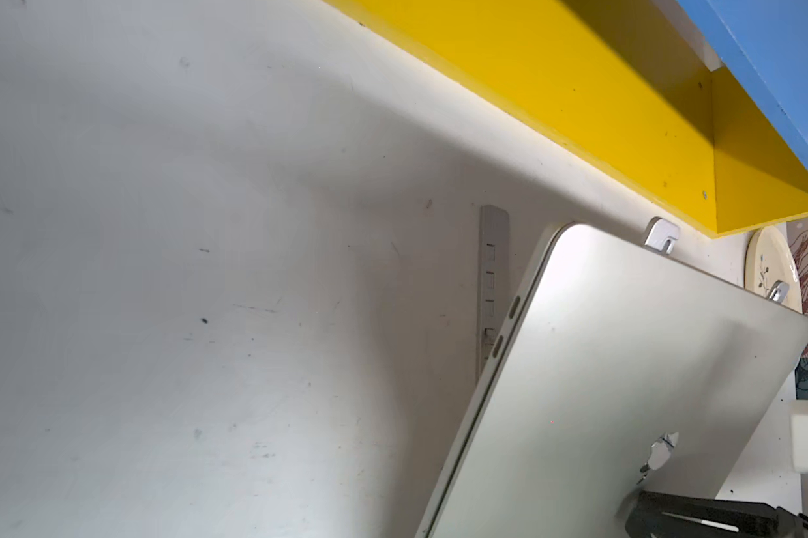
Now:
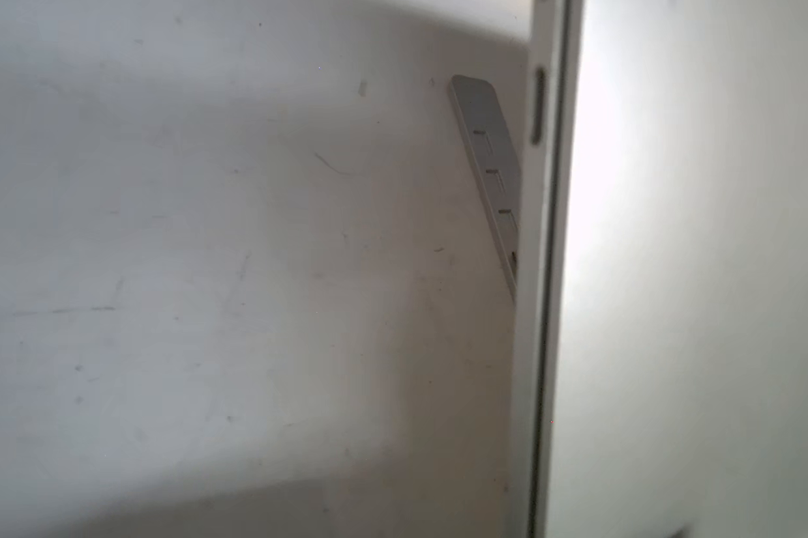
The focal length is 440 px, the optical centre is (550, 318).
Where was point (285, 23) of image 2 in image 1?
[399, 157]
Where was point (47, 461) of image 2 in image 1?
[231, 380]
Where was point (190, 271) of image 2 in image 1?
[313, 299]
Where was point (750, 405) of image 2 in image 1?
[572, 469]
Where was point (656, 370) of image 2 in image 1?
[519, 441]
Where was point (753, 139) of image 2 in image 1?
[593, 360]
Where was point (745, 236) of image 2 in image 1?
[581, 396]
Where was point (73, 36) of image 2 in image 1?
[293, 156]
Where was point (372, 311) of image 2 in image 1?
[395, 343]
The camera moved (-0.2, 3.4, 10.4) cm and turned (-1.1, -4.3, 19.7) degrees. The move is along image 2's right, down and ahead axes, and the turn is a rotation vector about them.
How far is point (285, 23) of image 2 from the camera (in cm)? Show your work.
Match in image 1: (399, 157)
Lens distortion: small, but non-square pixels can throw off triangulation
Depth ≈ 14.8 cm
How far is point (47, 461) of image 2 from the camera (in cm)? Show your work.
Match in image 1: (231, 380)
Lens distortion: small, but non-square pixels can throw off triangulation
Depth ≈ 8.9 cm
